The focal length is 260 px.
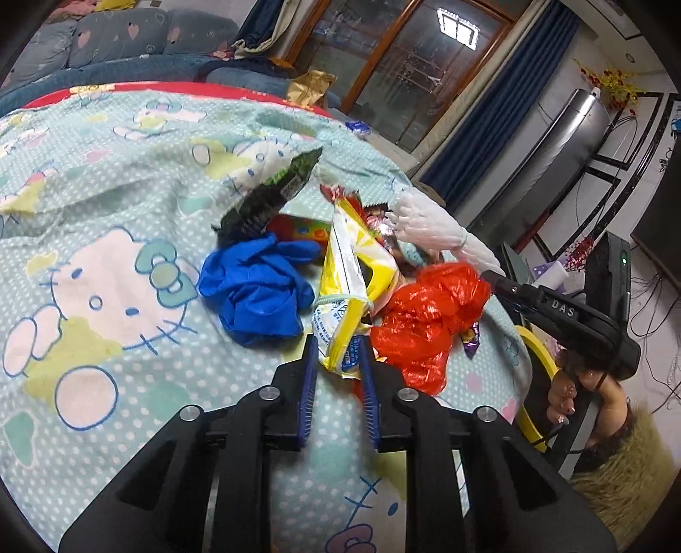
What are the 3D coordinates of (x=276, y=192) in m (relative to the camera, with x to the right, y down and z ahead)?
(-0.034, -0.048, 0.135)

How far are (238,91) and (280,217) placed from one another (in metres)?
0.48

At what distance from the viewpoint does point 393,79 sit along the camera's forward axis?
1827 millimetres

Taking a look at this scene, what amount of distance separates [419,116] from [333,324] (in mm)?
2479

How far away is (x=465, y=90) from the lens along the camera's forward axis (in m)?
1.40

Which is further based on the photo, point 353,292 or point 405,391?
point 353,292

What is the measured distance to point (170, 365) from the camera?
9.2 centimetres

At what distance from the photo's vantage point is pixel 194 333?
0.355 feet

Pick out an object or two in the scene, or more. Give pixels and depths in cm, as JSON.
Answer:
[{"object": "blue glove", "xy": [260, 289], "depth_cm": 12.1}]

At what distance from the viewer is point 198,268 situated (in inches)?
5.31

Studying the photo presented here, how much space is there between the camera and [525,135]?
4.779ft

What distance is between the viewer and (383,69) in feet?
5.89

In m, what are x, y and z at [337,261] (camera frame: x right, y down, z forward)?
(-0.001, -0.009, 0.134)

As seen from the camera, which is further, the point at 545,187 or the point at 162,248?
the point at 545,187

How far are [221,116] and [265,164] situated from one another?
150 millimetres

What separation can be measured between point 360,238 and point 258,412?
0.367 feet

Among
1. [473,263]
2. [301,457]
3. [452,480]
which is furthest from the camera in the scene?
[473,263]

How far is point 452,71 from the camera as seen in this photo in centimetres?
159.5
